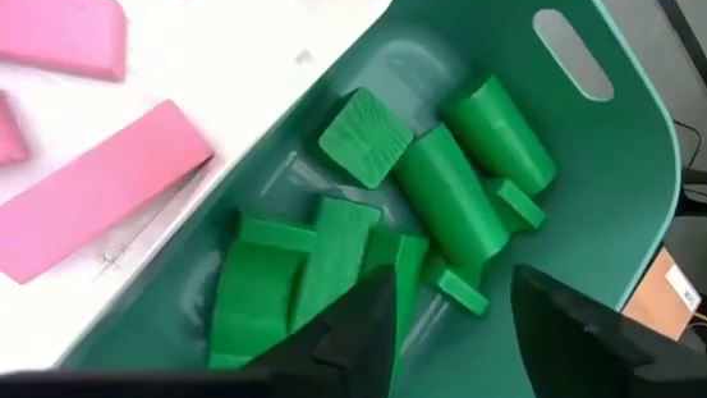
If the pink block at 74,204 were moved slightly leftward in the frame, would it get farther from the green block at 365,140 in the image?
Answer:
Yes
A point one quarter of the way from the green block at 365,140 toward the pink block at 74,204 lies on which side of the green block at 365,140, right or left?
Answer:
Left
